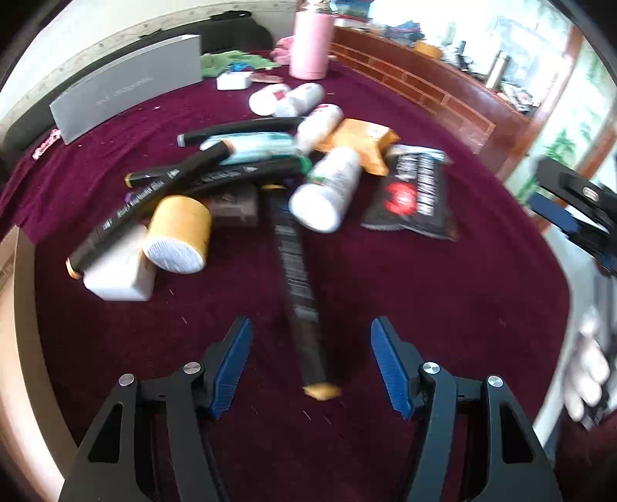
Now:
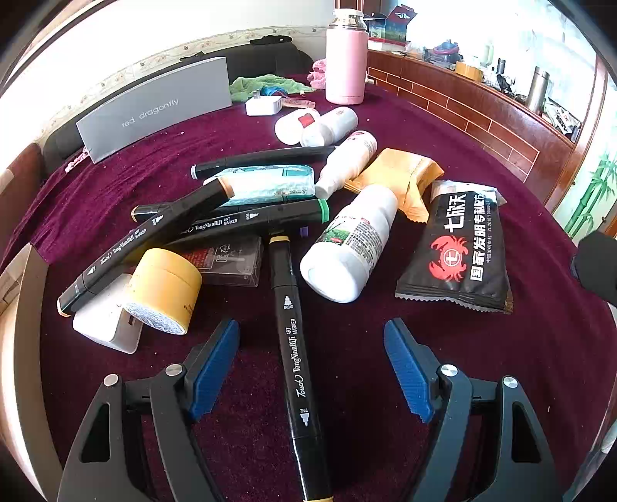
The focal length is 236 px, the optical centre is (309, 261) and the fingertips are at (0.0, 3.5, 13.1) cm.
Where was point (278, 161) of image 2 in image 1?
[257, 130]
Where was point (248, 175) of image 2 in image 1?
[240, 139]
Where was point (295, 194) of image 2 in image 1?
[281, 153]
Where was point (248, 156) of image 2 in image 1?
[230, 125]
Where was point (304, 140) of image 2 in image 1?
[277, 111]
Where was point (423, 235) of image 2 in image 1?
[380, 183]
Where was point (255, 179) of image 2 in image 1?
[247, 142]
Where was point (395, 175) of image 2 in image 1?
[358, 140]
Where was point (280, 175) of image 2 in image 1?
[267, 139]
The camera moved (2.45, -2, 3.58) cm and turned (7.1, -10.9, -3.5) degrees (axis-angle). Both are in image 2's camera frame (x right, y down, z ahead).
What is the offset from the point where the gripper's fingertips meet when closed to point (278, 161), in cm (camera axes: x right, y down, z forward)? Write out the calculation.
Match in image 1: (257, 130)
Lens distortion: too large to triangulate
Depth: about 20.1 cm
Right of the camera: about -2.9 cm
Down from the camera: about -9.0 cm
From the fingertips = (right, down, depth) - fingertips = (-2.9, -9.0, 20.1) - (0.0, 3.5, 13.1) = (-2.9, -12.5, 7.0) cm
Between the fingers? no
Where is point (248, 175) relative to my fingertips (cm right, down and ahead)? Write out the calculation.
Match in image 1: (240, 139)
Lens distortion: too large to triangulate
Depth: about 14.6 cm
Right of the camera: about -4.1 cm
Down from the camera: about -5.7 cm
From the fingertips = (right, down, depth) - fingertips = (-4.1, -5.7, 14.6) - (0.0, 3.5, 13.1) = (-4.1, -9.2, 1.5) cm
Between the fingers? no
